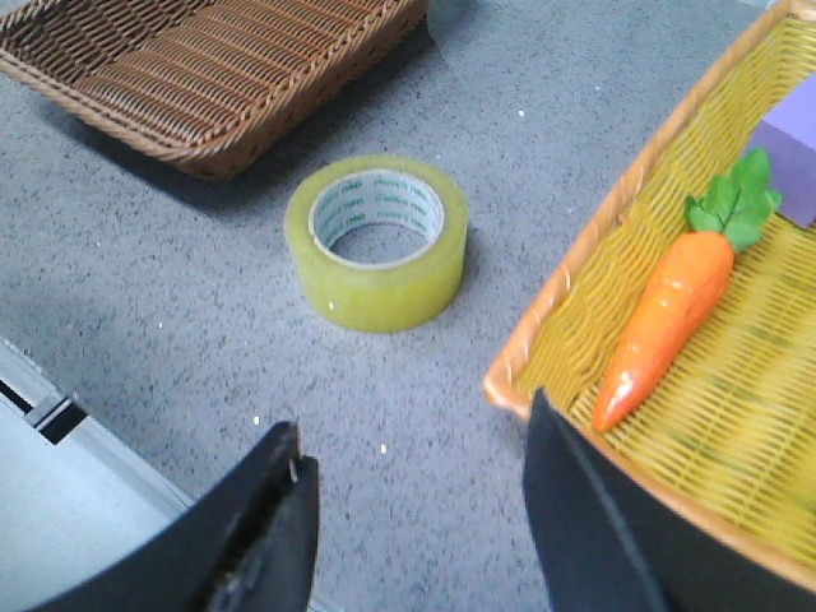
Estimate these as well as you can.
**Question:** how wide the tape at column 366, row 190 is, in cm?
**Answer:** 10.3

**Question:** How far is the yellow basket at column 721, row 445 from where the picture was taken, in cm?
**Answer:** 33.0

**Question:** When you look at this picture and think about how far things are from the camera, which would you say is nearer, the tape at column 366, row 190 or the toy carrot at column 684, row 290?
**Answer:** toy carrot

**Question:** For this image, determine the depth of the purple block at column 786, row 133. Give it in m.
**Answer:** 0.375

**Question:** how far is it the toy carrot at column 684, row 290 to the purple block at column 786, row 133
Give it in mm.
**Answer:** 120

